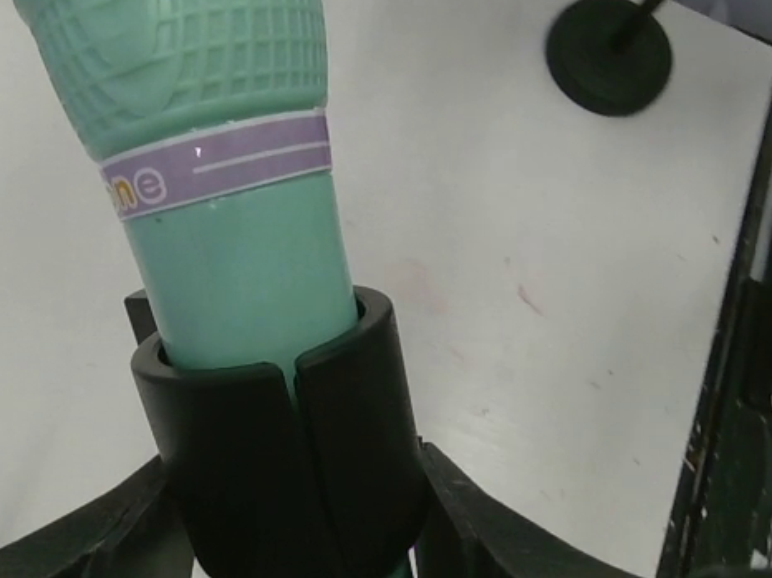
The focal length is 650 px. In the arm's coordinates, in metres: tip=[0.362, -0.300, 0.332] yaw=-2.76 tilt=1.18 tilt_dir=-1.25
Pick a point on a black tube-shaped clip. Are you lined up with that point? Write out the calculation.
Black tube-shaped clip: pixel (303, 502)
Spot straight below the gripper: (308, 458)
Offset right in the picture ≈ -0.003 m
Offset up in the picture ≈ -0.014 m
Picture right, in the arm's axes = (cos(yaw), sin(yaw)) = (cos(-2.76), sin(-2.76)) = (-0.928, -0.372)
Picture up, in the arm's axes = (-sin(yaw), cos(yaw)) = (0.372, -0.928)
Move = offset right × picture right + offset up × picture up = -0.003 × (-0.928, -0.372) + (-0.014) × (0.372, -0.928) = (-0.002, 0.014) m
New position = tip + move = (0.362, -0.300) + (-0.002, 0.014) = (0.360, -0.286) m
Distance to move = √((-0.002)² + 0.014²) = 0.014 m
Lined up (within 0.02 m)? 0.014 < 0.02, so yes
